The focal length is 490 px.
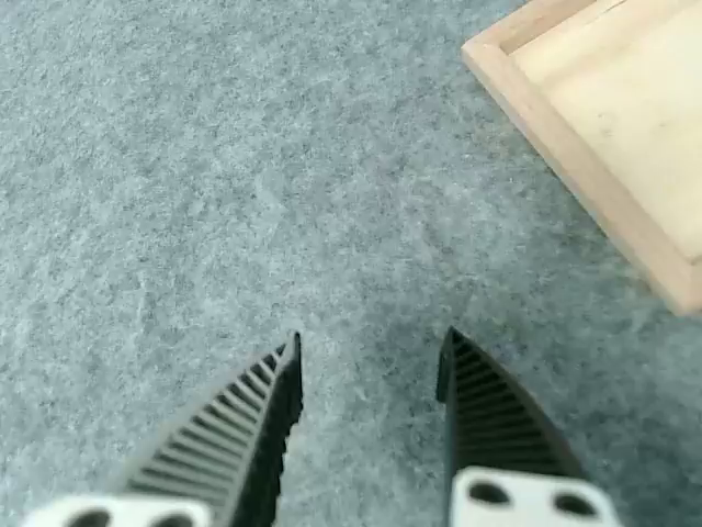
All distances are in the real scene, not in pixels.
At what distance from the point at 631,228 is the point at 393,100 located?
97 mm

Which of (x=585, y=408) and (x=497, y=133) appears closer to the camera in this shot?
(x=585, y=408)

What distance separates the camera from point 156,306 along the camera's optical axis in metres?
0.200

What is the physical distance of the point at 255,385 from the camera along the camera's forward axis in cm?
10.6

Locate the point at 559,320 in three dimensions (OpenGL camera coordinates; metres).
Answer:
(0.062, -0.017, -0.147)

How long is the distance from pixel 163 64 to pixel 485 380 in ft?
0.752

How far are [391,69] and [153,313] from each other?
0.137 m

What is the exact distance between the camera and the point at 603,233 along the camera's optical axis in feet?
0.497

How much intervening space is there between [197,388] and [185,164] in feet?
0.329

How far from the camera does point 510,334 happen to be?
0.494ft

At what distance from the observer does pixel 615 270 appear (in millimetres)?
146

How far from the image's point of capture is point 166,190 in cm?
22.1

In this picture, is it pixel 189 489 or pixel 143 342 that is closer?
pixel 189 489

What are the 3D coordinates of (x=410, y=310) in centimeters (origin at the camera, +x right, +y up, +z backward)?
(2.0, -1.5, -16.4)

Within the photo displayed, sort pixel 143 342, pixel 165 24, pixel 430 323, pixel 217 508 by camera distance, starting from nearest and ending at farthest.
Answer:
pixel 217 508 → pixel 430 323 → pixel 143 342 → pixel 165 24

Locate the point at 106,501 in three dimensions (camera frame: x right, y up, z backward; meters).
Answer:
(-0.036, -0.035, -0.073)

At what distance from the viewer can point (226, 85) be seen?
23.1cm

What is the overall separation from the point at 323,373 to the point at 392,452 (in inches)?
1.34

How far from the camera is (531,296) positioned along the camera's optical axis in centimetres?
15.2

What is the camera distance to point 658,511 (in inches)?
4.85

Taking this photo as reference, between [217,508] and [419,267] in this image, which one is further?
[419,267]

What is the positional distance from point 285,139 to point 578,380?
0.141 meters

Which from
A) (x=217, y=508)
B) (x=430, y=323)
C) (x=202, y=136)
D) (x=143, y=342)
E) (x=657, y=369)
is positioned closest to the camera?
(x=217, y=508)
